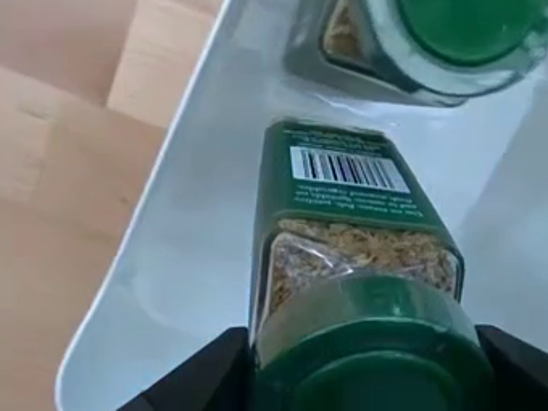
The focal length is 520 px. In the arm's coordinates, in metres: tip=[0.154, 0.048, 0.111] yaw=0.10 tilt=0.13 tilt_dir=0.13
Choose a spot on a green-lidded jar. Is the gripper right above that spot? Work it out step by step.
Green-lidded jar: at (355, 279)
Where the gripper would land: (369, 347)
Gap right in the picture ~ -0.006 m
Gap up in the picture ~ 0.020 m
Picture right, in the arm's axes = (cos(yaw), sin(yaw)) = (cos(0.10), sin(0.10)) = (0.995, 0.100)
Picture up, in the arm's axes = (-sin(yaw), cos(yaw)) = (-0.100, 0.995)
Move = gap right * picture right + gap up * picture up = -0.006 * (0.995, 0.100) + 0.020 * (-0.100, 0.995) = (-0.008, 0.019) m
Target = tip + move = (0.154, 0.048) + (-0.008, 0.019) = (0.146, 0.067) m
Distance to move = sqrt((-0.008)**2 + 0.019**2) = 0.021 m
Lined up (within 0.02 m)? 0.021 >= 0.02, so no
